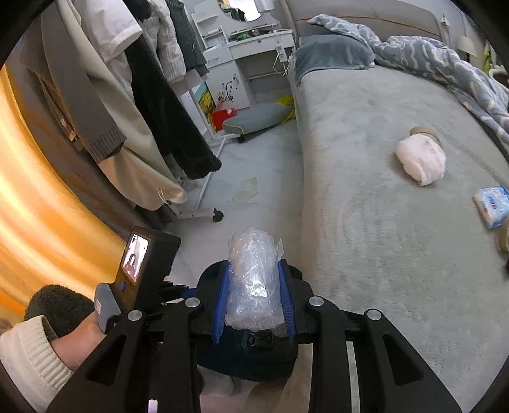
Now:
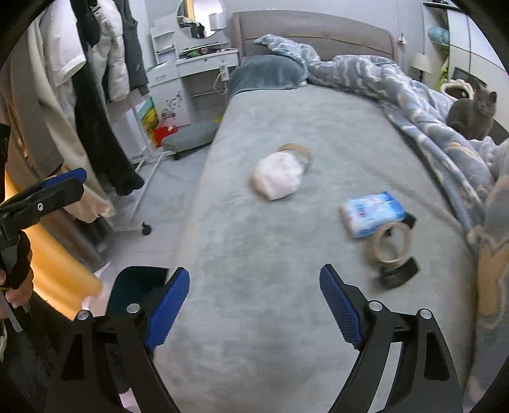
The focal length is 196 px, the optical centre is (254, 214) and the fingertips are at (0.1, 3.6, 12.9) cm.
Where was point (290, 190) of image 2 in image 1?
[439, 177]
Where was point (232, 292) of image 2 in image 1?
[420, 291]
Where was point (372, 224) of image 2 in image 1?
[501, 216]
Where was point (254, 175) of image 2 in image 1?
[404, 157]
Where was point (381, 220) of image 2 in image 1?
[506, 212]
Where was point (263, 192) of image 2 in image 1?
[417, 177]
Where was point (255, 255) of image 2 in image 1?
[431, 248]
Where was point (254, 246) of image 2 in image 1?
[427, 238]
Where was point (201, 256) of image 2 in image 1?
[376, 251]
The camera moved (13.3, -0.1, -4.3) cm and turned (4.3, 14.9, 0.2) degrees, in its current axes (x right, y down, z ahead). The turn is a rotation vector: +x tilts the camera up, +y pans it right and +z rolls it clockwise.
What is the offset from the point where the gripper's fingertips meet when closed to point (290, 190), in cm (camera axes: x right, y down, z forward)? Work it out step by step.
In image 1: (439, 177)
Lens distortion: too large to triangulate
Estimated depth ~ 25.7 cm
Right of the camera ~ 4.9 cm
Down from the camera ~ -3.1 cm
From the fingertips = (right, down, depth) - fingertips = (4.9, -3.1, 25.7) - (0.1, 3.6, 12.9) = (4.8, -6.7, 12.8) cm
Between the fingers? no
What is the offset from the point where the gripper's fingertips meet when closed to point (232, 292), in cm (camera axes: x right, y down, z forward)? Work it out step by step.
In image 1: (420, 291)
Lens distortion: too large to triangulate
Estimated depth ~ 18.5 cm
Right of the camera ~ -2.2 cm
Down from the camera ~ 7.8 cm
From the fingertips = (right, down, depth) - fingertips = (-2.2, 7.8, 18.5) - (0.1, 3.6, 12.9) = (-2.3, 4.2, 5.6) cm
Between the fingers? no
